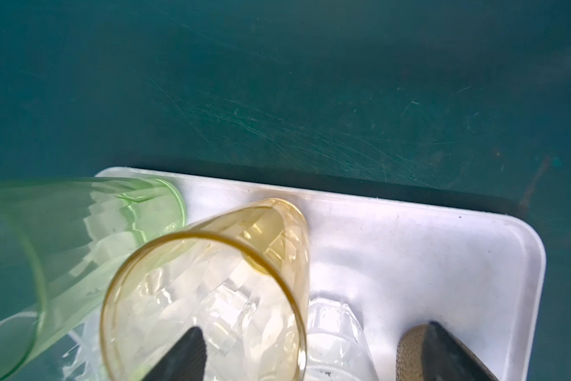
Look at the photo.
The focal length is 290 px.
Report fingertip-to-pale lilac tray at pixel [450, 260] range. (in cm) Number only.
18.9
